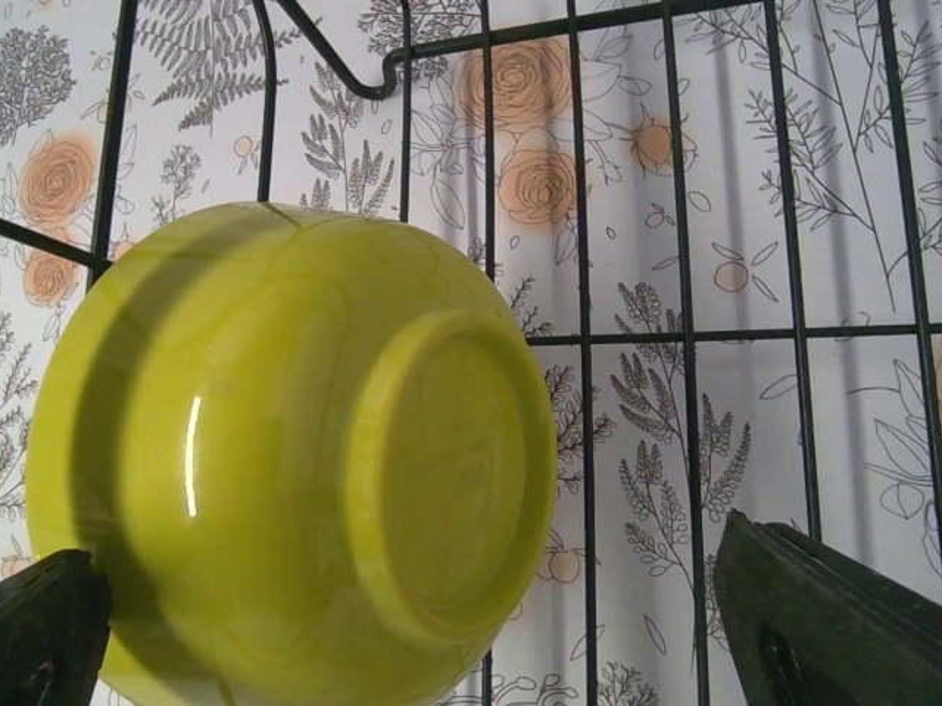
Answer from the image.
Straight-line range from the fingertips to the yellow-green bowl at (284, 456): 1.1 inches.
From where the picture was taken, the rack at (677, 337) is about 7.4 inches away.
